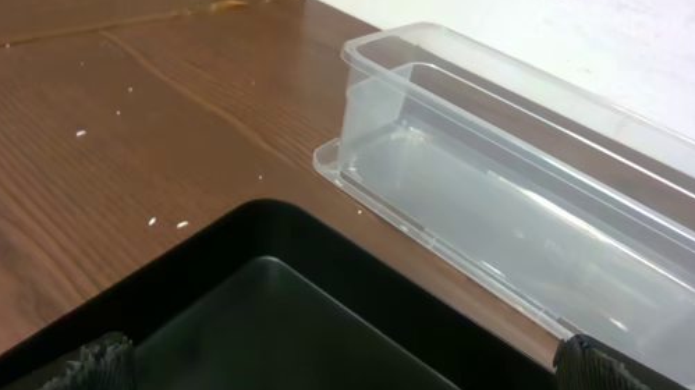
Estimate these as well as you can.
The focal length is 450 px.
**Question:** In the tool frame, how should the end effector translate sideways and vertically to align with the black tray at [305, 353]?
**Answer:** Left by 2.1 centimeters, then down by 10.6 centimeters

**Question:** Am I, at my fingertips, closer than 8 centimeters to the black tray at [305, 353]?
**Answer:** No

